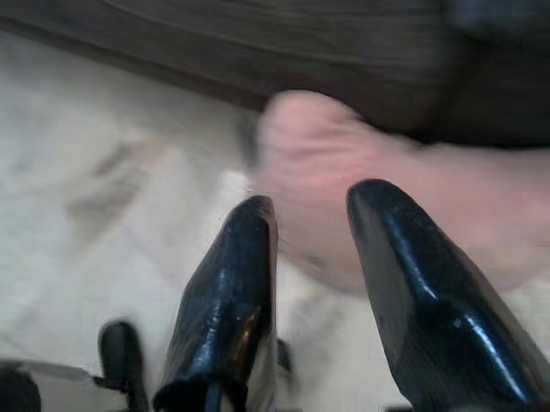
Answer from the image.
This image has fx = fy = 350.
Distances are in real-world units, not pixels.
**How far do you reckon the point at x=253, y=265 is from the point at x=169, y=136? Roughly is fine.**
31 inches.

**How far back from the lens is the point at x=515, y=266? Roughly is fine.**
17 inches.

**nearer the camera? the point at x=168, y=15 or the point at x=253, y=265**
The point at x=253, y=265.

**Judging by depth only, is the point at x=108, y=267 nearer to the viewer than the point at x=74, y=77? Return a boolean.**
True

**The point at x=169, y=136 is how far from the camera? Roughly is fine.**
32 inches.

**Depth estimate for the point at x=201, y=232, please. Roughly is fine.**
28 inches.

